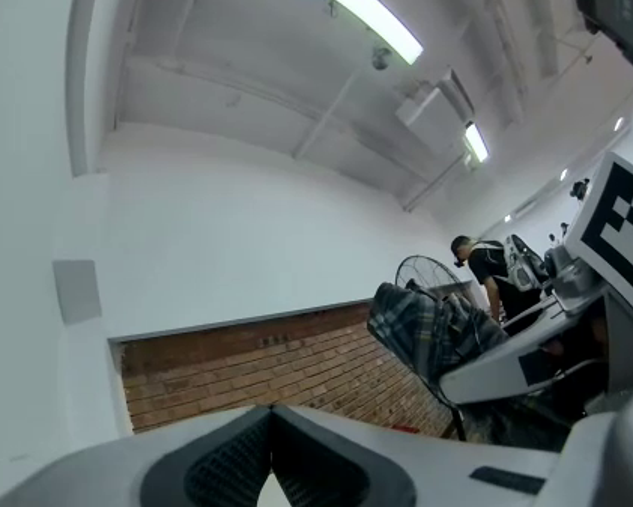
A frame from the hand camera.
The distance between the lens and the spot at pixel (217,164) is 1.62 m.
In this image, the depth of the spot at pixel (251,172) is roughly 1.82 m.
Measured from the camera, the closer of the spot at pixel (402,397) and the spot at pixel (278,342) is the spot at pixel (278,342).
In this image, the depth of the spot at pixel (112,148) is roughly 1.11 m.
